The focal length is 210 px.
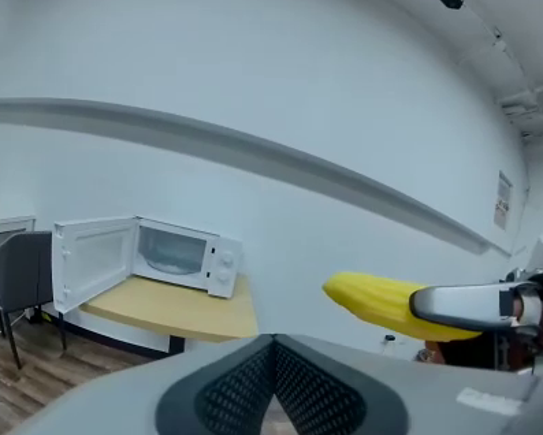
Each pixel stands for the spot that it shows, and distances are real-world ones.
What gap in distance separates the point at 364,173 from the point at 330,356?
1233 mm

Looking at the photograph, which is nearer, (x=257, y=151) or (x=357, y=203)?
(x=257, y=151)

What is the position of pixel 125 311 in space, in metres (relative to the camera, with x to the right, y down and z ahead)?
(-0.453, 0.282, 0.516)

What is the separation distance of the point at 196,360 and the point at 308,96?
4.164 ft

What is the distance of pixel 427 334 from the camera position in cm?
13.3

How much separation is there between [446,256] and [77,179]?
9.424ft

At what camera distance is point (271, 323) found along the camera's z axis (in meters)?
1.225

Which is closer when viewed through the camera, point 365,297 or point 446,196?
point 365,297

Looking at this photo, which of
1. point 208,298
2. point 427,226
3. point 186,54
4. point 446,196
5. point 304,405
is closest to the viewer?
point 304,405

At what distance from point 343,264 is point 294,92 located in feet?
3.590

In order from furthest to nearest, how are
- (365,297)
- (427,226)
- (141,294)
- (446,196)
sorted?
(427,226) > (446,196) > (141,294) > (365,297)

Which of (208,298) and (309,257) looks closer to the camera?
(208,298)

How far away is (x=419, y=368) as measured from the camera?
6.0cm

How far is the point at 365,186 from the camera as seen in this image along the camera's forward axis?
1336 millimetres

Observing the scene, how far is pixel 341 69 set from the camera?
1.111 m

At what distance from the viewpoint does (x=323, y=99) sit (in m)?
1.093

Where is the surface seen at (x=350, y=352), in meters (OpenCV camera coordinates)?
(0.038, 0.063, 0.082)

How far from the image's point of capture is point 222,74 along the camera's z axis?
990 millimetres

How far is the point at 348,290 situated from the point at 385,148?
1.281 m

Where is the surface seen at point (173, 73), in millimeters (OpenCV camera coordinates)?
(-519, -788, 941)

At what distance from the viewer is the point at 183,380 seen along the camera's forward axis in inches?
2.29

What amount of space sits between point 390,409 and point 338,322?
151.4cm

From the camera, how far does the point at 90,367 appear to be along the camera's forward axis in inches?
32.02
